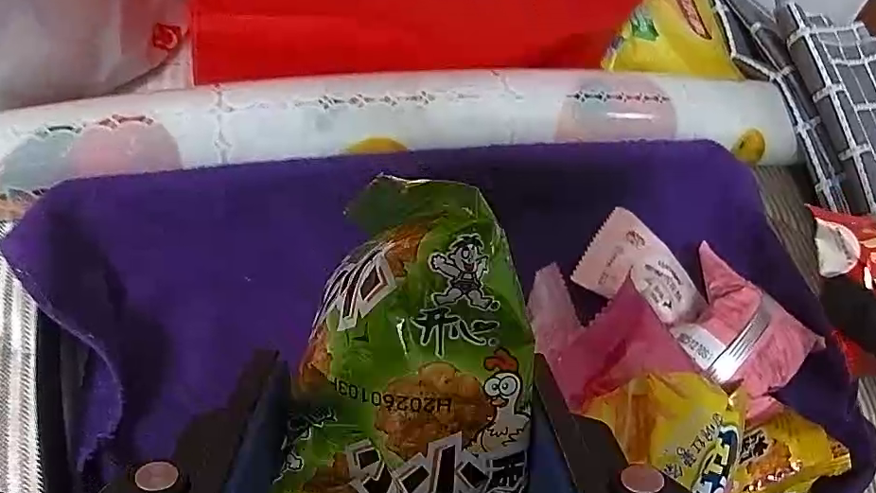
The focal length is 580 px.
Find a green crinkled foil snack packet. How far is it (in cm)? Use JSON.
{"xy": [406, 456], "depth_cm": 9.8}
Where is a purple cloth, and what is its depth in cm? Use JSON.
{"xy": [175, 272], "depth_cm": 20.9}
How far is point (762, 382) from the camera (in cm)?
19.1
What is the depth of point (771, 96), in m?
0.333
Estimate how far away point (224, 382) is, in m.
0.193
